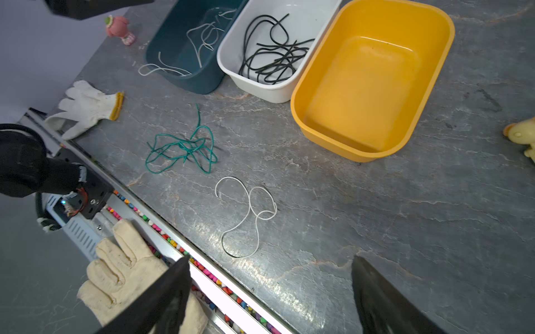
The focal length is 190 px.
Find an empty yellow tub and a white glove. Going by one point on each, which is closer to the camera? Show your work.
Empty yellow tub: at (361, 86), depth ~ 32.9 cm
White glove: at (86, 106), depth ~ 45.9 cm
Depths: 32.9 < 45.9
Closer to the camera: empty yellow tub
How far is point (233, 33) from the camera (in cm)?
35.2
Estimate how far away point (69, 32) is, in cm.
50.7
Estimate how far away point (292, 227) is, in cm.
29.3
